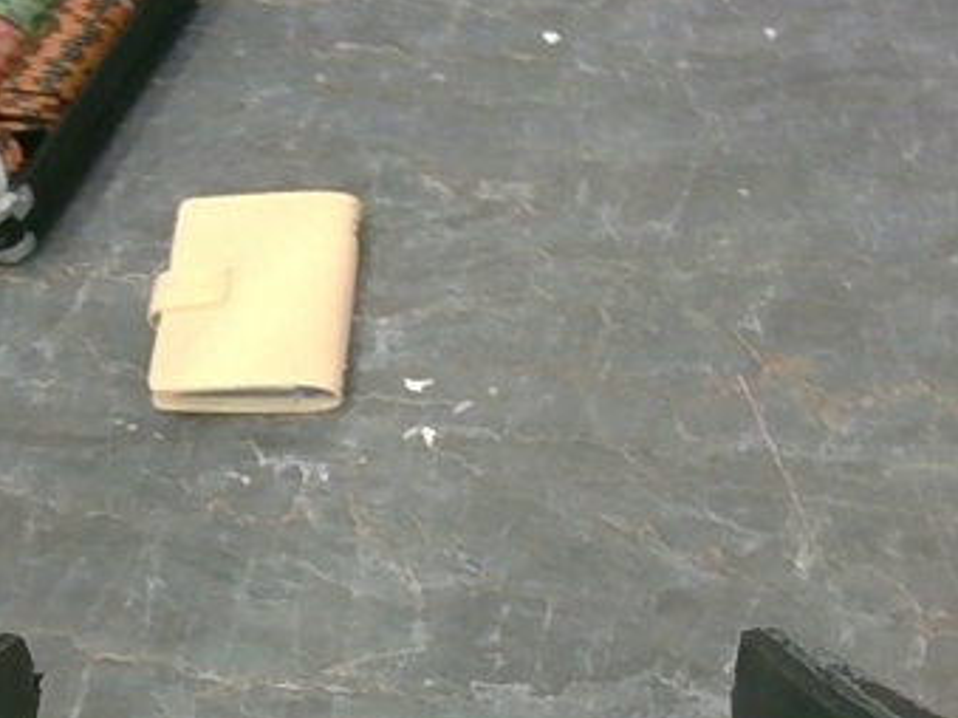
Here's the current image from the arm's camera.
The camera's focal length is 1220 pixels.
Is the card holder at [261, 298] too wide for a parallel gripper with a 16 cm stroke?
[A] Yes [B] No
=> B
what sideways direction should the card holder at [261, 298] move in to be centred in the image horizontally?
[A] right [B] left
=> A
